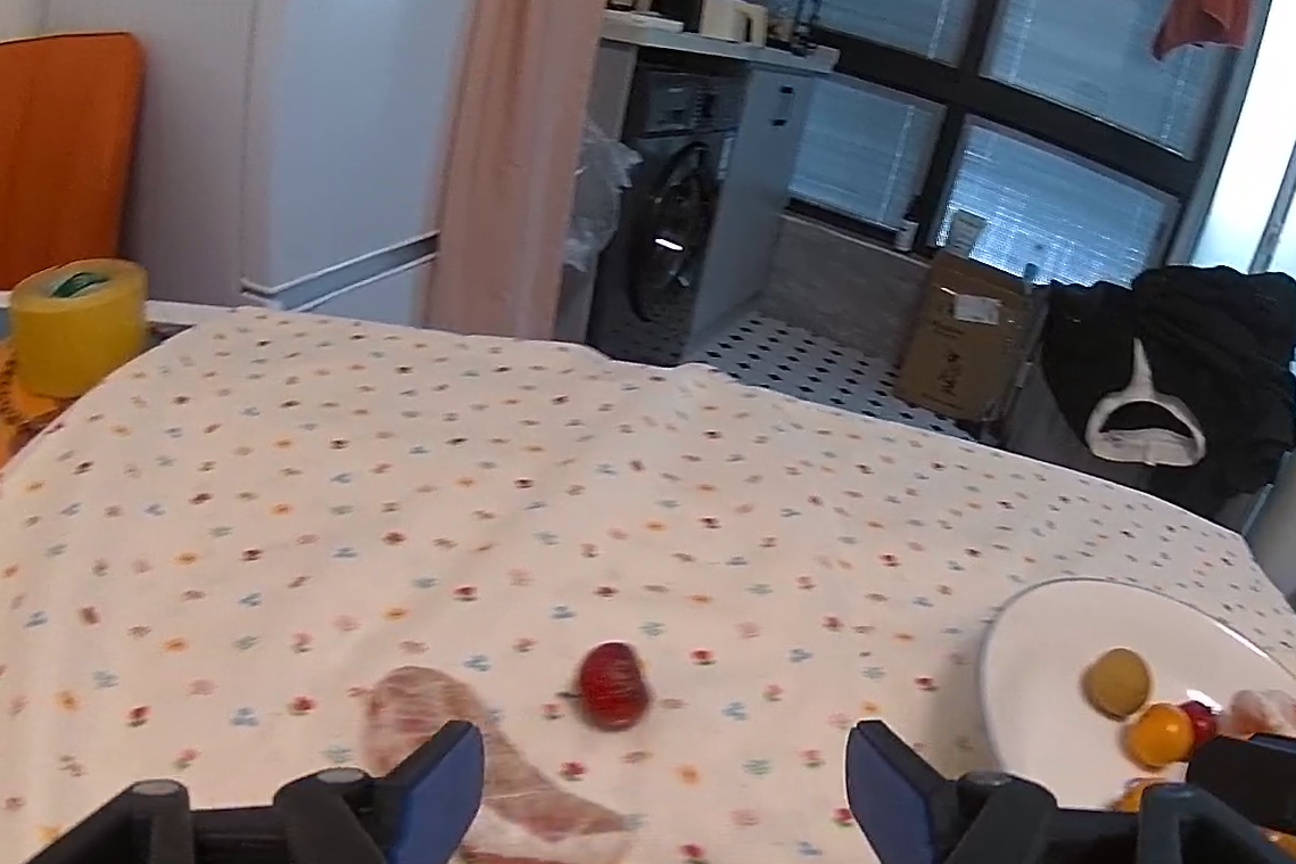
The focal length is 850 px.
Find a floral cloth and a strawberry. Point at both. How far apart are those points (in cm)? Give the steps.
Floral cloth: at (448, 504), depth ≈ 34.7 cm
Strawberry: at (612, 683), depth ≈ 25.9 cm
Offset in the image plane ≈ 9.5 cm
Depth offset = 34.7 - 25.9 = 8.8 cm
Total distance = sqrt(offset in the image plane^2 + depth offset^2) = sqrt(9.5^2 + 8.8^2) = 12.9 cm
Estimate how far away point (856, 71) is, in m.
2.443
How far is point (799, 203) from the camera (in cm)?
270.3
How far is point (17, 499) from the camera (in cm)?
26.8
